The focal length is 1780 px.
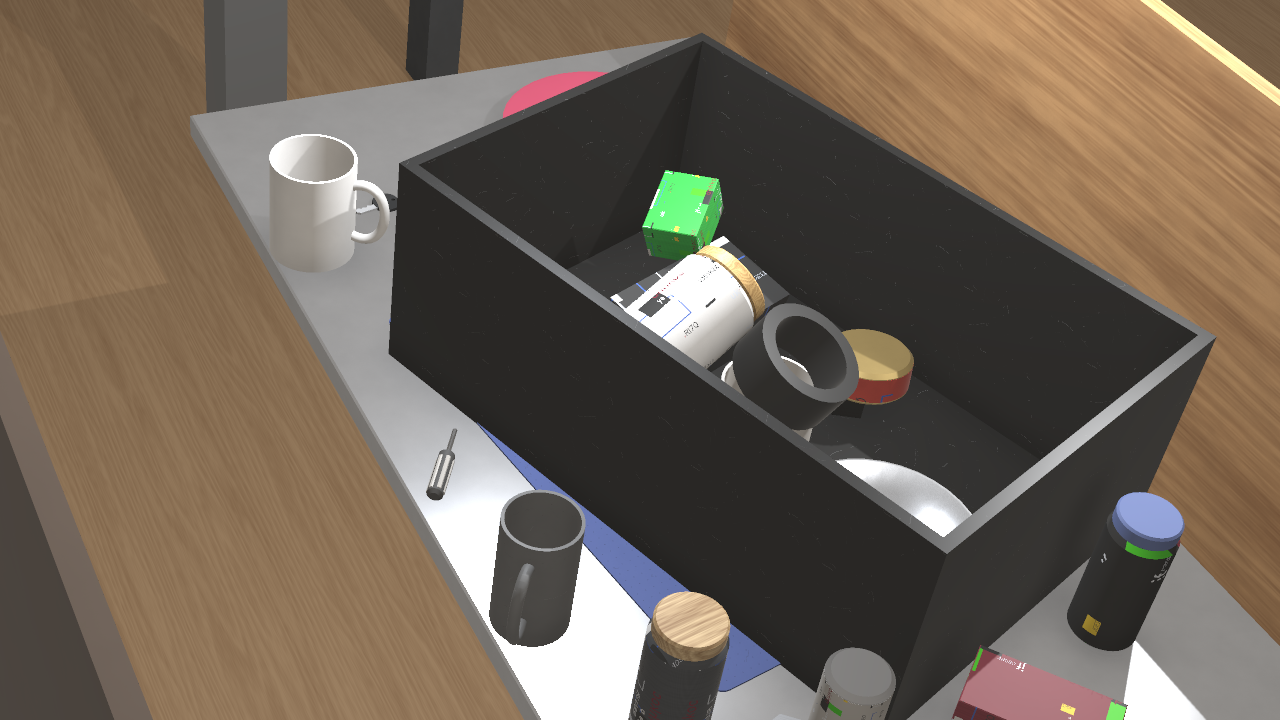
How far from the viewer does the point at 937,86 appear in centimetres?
191.3

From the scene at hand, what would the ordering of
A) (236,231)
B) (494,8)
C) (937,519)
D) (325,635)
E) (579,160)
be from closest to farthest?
(937,519)
(579,160)
(325,635)
(236,231)
(494,8)

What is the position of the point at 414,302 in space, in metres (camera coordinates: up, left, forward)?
(0.053, 0.206, 1.627)

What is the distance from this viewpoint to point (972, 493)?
5.416 feet

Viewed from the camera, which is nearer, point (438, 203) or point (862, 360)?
point (438, 203)

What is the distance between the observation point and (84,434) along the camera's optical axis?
264.4cm

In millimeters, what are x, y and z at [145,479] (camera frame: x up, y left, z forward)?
(-174, 721, 2591)

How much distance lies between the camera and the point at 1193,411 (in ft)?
5.500

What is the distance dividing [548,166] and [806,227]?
27.5cm

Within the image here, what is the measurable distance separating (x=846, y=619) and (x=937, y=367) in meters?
0.431

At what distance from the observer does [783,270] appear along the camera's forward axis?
1.839m

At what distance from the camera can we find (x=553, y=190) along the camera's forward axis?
1.732 metres

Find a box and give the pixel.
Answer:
(682,215)

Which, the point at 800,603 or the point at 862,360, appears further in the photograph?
the point at 862,360

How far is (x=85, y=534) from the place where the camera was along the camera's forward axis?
2.495 m

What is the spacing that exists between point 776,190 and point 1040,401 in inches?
13.51

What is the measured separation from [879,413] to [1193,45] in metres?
0.444

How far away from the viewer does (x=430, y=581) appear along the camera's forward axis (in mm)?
2515
